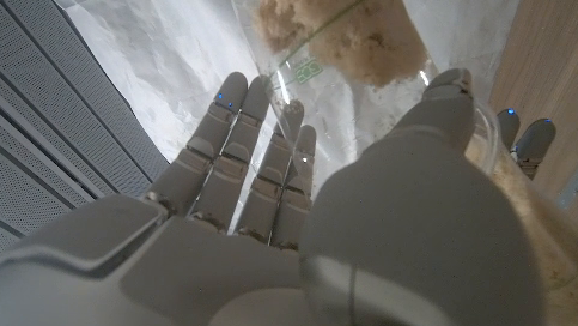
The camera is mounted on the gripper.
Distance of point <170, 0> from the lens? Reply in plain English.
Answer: From the lens, point <170, 0> is about 51.4 cm away.
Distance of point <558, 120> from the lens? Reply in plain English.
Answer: From the lens, point <558, 120> is about 34.8 cm away.
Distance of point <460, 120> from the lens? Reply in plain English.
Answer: From the lens, point <460, 120> is about 9.6 cm away.
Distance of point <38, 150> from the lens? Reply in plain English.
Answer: From the lens, point <38, 150> is about 103.2 cm away.
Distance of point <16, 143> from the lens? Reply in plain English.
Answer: From the lens, point <16, 143> is about 96.5 cm away.
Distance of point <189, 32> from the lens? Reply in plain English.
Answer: From the lens, point <189, 32> is about 55.8 cm away.
